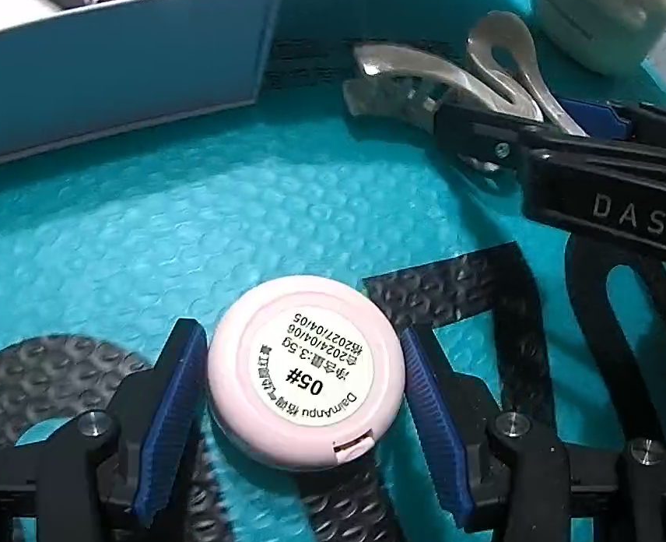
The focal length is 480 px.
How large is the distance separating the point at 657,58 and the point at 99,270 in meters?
0.544

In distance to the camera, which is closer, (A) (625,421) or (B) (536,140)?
(B) (536,140)

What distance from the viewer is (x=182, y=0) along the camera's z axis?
0.121 m

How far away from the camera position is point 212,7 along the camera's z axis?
0.129 meters

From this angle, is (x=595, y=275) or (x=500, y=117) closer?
(x=500, y=117)

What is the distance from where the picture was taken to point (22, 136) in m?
0.135

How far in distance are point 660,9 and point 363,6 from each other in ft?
0.584

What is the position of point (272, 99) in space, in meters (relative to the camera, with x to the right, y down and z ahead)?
(-0.024, -0.069, 0.184)

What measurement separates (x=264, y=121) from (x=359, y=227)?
0.056m

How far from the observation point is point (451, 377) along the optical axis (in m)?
0.099

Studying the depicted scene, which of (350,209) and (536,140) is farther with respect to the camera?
(350,209)

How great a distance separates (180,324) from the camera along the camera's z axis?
115 millimetres

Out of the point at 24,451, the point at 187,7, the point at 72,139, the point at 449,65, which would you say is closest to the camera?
the point at 24,451

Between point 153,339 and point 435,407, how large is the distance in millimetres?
82

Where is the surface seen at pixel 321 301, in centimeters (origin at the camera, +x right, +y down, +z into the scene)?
(-0.3, 0.8, 11.9)

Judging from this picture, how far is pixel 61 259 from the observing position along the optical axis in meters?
0.133

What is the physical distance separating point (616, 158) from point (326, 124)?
0.113 metres

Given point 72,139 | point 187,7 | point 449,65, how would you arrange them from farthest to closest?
point 449,65
point 72,139
point 187,7

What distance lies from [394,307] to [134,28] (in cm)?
12.1

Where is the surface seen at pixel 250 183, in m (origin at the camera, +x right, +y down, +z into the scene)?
(-0.029, -0.030, 0.163)

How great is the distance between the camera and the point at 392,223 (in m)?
0.172

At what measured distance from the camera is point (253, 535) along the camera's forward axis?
115mm

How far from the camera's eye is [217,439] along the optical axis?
0.124 metres
